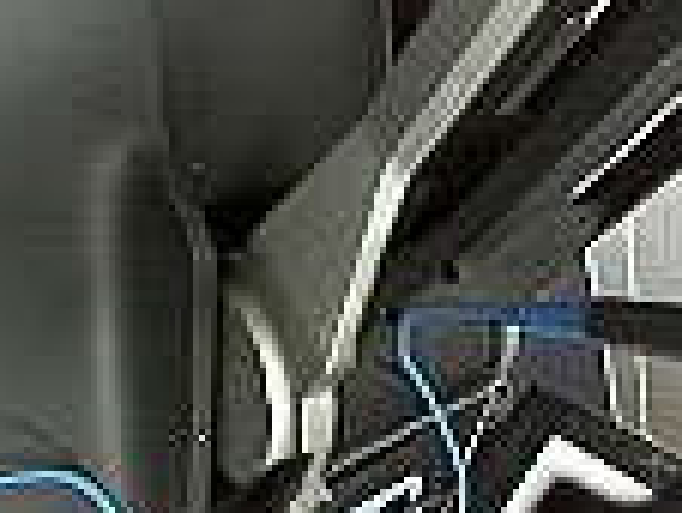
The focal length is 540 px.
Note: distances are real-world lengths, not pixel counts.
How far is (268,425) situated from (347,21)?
0.896 ft

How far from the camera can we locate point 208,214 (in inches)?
12.78

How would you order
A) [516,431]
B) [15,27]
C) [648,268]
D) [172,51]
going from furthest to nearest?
[648,268] → [516,431] → [172,51] → [15,27]

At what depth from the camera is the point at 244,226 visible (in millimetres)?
342

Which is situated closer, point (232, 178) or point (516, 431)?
point (232, 178)

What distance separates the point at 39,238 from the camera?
0.806 feet

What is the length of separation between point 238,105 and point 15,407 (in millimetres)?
196

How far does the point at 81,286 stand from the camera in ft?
0.85

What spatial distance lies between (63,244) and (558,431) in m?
0.95

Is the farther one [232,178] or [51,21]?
[232,178]

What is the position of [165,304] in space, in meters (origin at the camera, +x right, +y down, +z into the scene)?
(-0.082, 0.023, 0.260)

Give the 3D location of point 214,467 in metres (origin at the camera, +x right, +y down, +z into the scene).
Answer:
(-0.067, 0.112, 0.290)

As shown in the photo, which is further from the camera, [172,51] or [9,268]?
[172,51]

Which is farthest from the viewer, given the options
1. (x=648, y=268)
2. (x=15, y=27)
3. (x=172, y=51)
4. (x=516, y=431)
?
(x=648, y=268)

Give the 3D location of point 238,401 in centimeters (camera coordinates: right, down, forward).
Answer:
(-4.9, 7.0, 26.3)

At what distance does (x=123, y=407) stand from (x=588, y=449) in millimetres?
891

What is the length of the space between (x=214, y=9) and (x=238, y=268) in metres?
0.16

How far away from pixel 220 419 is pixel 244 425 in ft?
0.07

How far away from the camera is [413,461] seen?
0.45 metres

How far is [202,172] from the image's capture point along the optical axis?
12.57 inches

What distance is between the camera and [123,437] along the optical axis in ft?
0.92

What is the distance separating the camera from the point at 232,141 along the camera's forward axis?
1.081 feet

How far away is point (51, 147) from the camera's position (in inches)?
9.60
